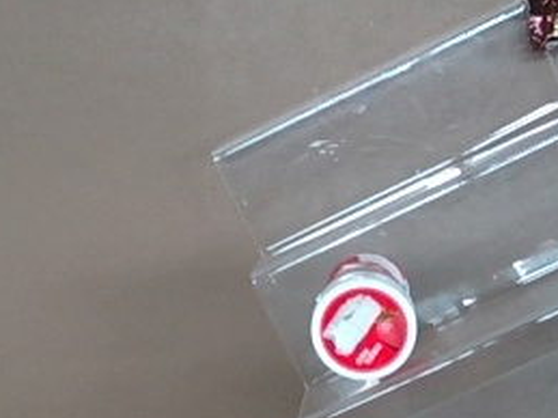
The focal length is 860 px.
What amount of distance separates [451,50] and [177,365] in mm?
288

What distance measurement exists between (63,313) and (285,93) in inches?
8.61

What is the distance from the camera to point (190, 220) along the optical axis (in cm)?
59.6

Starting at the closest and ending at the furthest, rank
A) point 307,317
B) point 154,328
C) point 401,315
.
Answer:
1. point 401,315
2. point 307,317
3. point 154,328

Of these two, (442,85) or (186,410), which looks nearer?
(442,85)

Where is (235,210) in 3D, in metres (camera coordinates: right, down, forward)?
(-0.028, 0.001, 0.590)

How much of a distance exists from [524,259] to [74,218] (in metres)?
0.31

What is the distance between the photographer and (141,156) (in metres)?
0.59

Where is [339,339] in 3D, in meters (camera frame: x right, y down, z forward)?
(0.029, 0.062, 0.407)

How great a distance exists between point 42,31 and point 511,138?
318 millimetres

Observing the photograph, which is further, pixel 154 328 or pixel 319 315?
pixel 154 328

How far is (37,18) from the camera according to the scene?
59.4 cm

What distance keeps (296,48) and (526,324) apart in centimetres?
24.0

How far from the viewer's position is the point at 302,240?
58.0 cm

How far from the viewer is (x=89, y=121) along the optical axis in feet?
1.96

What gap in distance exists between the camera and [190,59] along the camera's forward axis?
1.910 ft

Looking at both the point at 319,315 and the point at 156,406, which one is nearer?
the point at 319,315

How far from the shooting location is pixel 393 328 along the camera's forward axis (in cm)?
40.2

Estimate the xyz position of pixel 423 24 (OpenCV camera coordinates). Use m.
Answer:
(0.094, -0.121, 0.557)

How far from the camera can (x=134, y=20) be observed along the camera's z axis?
58.4 centimetres

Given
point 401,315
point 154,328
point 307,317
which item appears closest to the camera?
point 401,315

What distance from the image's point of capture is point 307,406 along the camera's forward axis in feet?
1.69

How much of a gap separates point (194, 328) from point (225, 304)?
28 millimetres
